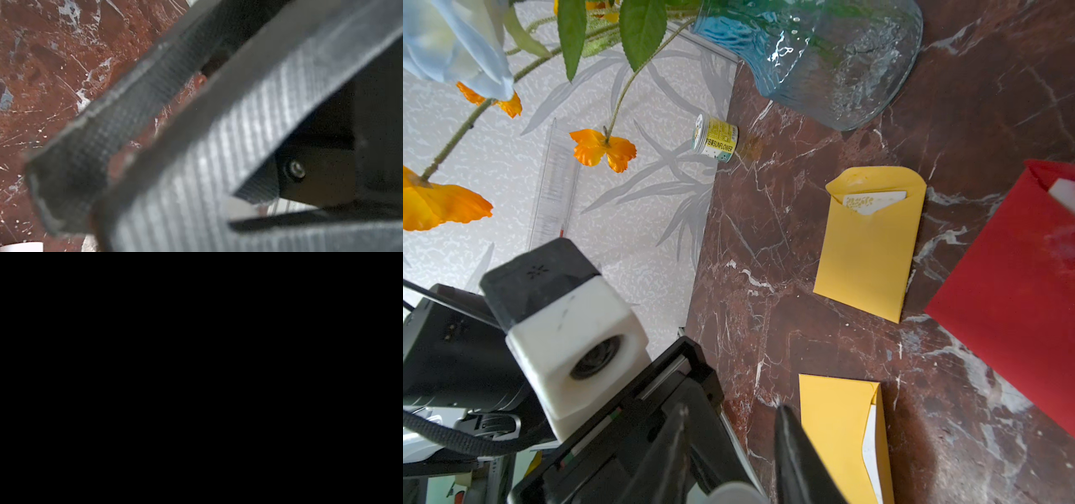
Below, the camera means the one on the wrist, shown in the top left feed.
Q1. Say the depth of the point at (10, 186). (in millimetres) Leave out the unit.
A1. 214

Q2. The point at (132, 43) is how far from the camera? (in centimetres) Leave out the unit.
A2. 36.7

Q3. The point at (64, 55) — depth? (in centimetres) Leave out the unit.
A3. 29.0

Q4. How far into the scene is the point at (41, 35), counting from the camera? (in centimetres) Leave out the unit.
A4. 28.0

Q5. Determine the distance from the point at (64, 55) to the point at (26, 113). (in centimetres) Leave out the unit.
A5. 6.9

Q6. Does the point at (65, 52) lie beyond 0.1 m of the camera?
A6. Yes.

